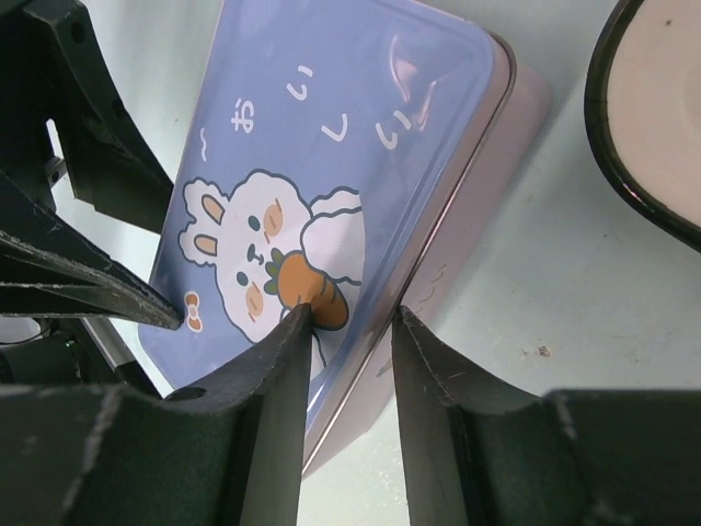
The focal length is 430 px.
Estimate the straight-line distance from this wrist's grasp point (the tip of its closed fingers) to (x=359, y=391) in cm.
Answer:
3.6

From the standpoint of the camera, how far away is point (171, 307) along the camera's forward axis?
0.193 metres

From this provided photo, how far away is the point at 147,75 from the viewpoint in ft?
0.969

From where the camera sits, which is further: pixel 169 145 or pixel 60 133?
pixel 169 145

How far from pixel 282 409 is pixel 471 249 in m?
0.109

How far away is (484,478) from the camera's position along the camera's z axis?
54 mm

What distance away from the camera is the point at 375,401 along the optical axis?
19.1 centimetres

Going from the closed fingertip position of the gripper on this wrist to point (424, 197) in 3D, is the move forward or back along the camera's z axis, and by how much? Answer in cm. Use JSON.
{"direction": "back", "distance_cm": 3.0}

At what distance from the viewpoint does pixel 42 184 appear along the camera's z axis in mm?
185

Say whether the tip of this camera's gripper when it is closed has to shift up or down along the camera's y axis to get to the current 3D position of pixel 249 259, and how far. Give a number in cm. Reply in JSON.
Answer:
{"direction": "up", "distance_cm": 1.9}

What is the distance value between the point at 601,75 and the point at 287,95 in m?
0.098

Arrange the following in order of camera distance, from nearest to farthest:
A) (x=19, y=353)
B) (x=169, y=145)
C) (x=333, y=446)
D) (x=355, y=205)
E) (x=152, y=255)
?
(x=355, y=205) < (x=333, y=446) < (x=169, y=145) < (x=152, y=255) < (x=19, y=353)

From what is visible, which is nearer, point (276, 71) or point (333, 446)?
point (276, 71)

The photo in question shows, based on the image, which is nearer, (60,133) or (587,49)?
(587,49)

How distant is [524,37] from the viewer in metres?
0.148

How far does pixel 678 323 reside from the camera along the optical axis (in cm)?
13.4

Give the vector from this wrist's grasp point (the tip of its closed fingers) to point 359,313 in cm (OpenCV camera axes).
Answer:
(0.3, -0.1, -1.1)

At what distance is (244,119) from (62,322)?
0.390 meters

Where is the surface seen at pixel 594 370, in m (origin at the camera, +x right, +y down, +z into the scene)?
(0.085, 0.037, 0.150)

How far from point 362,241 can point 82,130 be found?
0.138 metres

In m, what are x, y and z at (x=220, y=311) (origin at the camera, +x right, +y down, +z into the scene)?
(-0.057, 0.019, 0.181)

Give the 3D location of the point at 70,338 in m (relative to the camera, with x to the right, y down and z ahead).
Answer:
(-0.284, 0.072, 0.422)

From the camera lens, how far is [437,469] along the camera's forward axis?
0.227 ft

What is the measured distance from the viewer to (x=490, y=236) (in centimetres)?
16.6

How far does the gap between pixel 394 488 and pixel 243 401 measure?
17.5 centimetres

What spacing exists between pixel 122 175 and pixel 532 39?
182mm

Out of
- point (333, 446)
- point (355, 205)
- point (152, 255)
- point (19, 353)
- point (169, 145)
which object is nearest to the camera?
point (355, 205)
